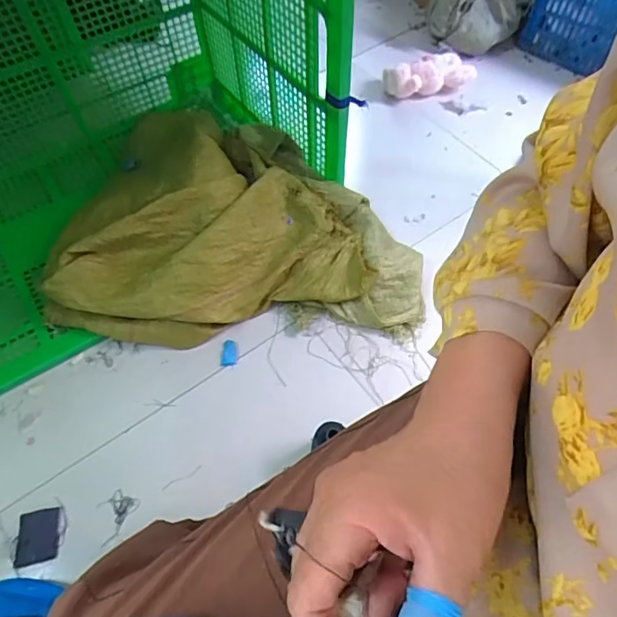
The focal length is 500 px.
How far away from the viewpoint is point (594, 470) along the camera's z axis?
0.185 m

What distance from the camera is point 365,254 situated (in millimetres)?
990

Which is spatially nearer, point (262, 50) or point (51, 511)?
point (51, 511)

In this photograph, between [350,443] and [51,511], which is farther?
[51,511]

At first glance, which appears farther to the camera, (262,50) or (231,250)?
(262,50)

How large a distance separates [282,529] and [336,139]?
0.892 metres

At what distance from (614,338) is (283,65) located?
3.164 feet

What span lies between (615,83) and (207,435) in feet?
2.533

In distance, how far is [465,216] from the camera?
112.7cm

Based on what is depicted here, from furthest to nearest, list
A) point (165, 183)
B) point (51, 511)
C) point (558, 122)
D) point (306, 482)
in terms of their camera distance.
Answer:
point (165, 183), point (51, 511), point (306, 482), point (558, 122)

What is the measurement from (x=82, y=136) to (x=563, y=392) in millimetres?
1291

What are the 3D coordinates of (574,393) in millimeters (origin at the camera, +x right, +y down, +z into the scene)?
(106, 34, 198)

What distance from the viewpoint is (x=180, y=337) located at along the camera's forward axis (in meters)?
0.943

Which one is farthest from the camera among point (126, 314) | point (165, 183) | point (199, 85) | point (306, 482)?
point (199, 85)

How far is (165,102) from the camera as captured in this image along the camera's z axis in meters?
1.292

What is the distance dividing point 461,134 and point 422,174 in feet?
0.615

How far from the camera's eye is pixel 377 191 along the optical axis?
1.101m

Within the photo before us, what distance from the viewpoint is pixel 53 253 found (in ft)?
3.259

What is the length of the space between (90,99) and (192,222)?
19.96 inches

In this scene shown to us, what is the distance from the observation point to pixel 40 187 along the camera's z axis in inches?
47.67

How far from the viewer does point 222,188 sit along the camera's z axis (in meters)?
0.933

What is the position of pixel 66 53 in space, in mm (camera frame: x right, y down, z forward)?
(-523, -552, 1075)

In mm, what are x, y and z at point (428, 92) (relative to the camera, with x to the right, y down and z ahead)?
(317, -571, 1312)
